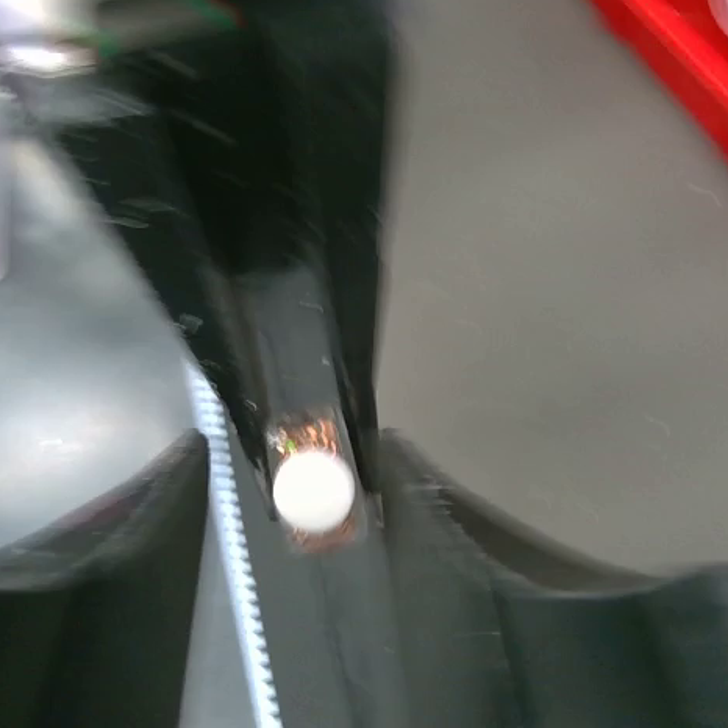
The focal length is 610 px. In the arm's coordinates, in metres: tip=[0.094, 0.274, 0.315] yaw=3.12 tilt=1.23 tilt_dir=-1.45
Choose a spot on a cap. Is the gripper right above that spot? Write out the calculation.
Cap: pixel (313, 491)
Spot straight below the gripper: (298, 442)
Error right in the image ≈ 0.006 m
Error up in the image ≈ -0.013 m
Image right, in the arm's axes = (cos(yaw), sin(yaw)) = (cos(3.12), sin(3.12)) = (-1.000, 0.022)
Image up, in the arm's axes = (-sin(yaw), cos(yaw)) = (-0.022, -1.000)
Move = error right * image right + error up * image up = 0.006 * (-1.000, 0.022) + (-0.013) * (-0.022, -1.000) = (-0.006, 0.013) m
New position = tip + move = (0.094, 0.274) + (-0.006, 0.013) = (0.088, 0.287) m
Length of the move = sqrt((-0.006)^2 + 0.013^2) = 0.014 m
Lined up (within 0.02 m)? 0.014 < 0.02, so yes
